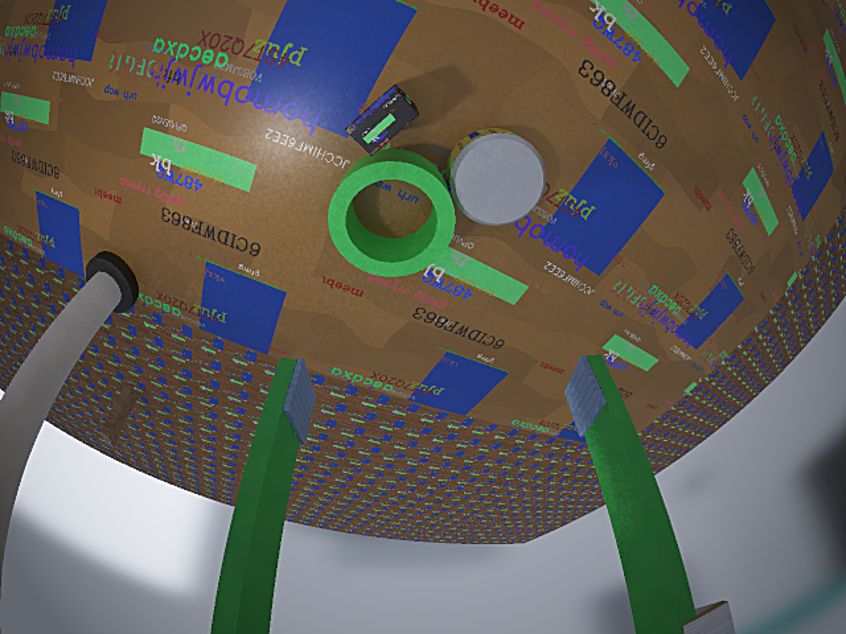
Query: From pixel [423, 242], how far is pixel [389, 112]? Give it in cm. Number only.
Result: 13.1
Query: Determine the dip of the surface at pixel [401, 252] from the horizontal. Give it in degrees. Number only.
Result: 90
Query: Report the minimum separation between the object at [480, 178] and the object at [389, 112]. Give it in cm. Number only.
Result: 5.0
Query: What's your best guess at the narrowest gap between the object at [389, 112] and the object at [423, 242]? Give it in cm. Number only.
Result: 1.2
